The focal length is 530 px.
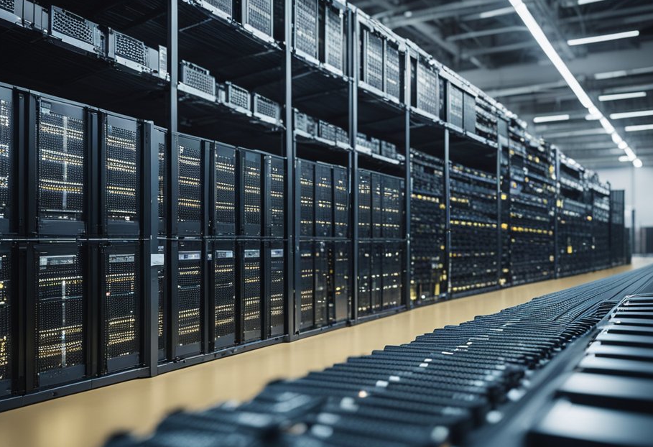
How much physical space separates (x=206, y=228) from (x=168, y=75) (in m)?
1.10

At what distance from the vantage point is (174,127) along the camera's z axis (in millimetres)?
3647

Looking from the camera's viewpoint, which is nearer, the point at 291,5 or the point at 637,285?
the point at 291,5

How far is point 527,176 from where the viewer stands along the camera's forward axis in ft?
37.8

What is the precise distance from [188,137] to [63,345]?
1.60 metres

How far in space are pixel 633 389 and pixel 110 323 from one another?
2.76 metres

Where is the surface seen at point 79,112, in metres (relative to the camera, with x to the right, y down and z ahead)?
(-1.43, -0.64, 3.05)

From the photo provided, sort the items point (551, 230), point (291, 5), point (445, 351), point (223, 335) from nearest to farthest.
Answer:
point (445, 351) → point (223, 335) → point (291, 5) → point (551, 230)

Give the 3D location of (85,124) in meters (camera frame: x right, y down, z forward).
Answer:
(-1.41, -0.58, 3.08)

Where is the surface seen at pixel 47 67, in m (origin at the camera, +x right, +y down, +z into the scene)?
(-1.99, -1.11, 3.75)

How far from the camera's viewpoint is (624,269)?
57.6 feet

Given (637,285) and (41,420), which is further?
(637,285)

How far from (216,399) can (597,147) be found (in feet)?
81.8

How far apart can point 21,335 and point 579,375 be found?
2556mm

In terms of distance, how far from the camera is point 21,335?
2.68 meters

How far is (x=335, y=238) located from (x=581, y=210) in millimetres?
12378

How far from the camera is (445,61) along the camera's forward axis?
46.9ft

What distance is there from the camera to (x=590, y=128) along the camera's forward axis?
19.8 metres

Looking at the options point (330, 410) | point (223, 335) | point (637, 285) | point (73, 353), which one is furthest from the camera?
point (637, 285)

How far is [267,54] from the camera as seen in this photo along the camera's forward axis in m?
4.77

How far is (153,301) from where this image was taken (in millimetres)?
3390

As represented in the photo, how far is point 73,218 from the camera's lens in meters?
3.00
